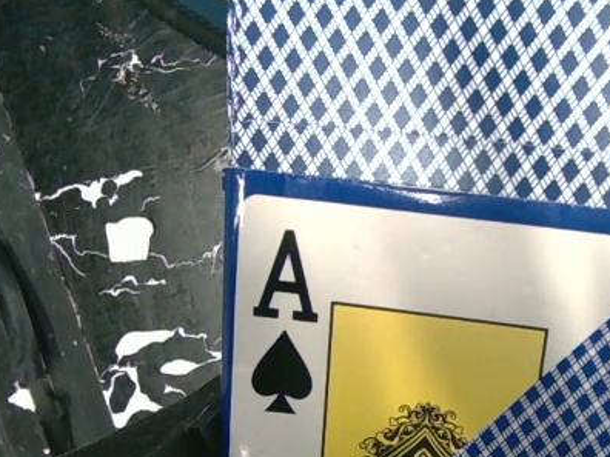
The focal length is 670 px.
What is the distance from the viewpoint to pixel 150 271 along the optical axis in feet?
0.94

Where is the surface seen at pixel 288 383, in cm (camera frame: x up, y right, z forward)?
(-2.3, -0.2, 9.8)

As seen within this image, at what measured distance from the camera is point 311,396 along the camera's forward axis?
0.319 feet

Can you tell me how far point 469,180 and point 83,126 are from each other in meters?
0.23

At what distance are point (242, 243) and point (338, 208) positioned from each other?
1.5 cm

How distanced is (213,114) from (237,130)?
184 millimetres

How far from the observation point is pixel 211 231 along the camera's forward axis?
0.923 feet

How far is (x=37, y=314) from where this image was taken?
0.30 meters

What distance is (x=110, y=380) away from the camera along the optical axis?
297 mm

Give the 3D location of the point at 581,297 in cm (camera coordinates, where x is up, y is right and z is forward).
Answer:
(-0.9, 3.7, 8.6)

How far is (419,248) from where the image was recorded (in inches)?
3.57

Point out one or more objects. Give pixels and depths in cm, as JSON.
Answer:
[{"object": "open card box", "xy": [399, 406], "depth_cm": 9.4}]

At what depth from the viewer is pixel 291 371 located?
0.10m

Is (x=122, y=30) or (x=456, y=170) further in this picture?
(x=122, y=30)

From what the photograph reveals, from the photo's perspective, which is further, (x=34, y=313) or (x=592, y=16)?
(x=34, y=313)

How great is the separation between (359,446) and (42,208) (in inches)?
9.08

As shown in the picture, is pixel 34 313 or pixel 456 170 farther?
pixel 34 313

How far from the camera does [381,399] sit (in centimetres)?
9.4
